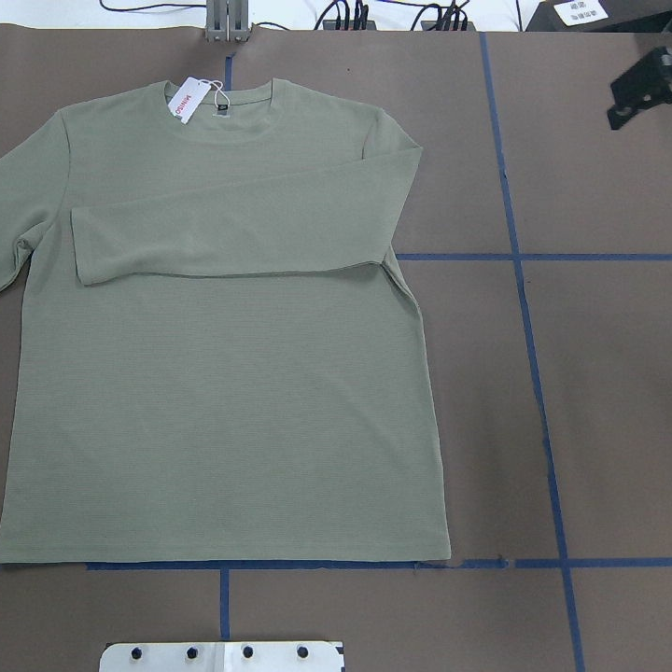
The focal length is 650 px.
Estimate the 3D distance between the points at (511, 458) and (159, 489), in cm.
43.2
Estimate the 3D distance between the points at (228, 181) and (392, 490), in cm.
47.7
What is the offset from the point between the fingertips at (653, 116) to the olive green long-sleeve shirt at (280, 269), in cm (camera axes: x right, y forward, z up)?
-35.5, 24.2, -12.7
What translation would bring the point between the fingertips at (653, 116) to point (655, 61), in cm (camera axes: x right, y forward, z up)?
-6.1, -10.0, 1.3
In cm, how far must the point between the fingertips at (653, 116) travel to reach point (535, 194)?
29.3
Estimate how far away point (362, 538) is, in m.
0.764
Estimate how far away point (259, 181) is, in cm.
93.5
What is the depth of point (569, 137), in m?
0.977
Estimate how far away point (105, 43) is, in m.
1.028
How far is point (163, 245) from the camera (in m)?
0.887
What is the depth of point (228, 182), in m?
0.934
